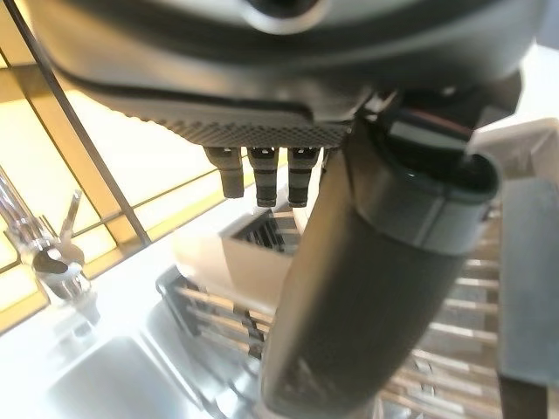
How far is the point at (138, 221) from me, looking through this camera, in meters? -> 0.449 meters.
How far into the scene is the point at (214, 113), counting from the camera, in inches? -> 2.5 inches.
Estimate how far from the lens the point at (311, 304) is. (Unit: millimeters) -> 69 millimeters.
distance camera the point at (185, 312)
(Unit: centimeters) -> 33.8 centimeters.
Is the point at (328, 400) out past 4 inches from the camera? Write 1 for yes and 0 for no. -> 0
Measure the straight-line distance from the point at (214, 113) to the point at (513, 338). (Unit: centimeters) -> 16.3 centimeters.
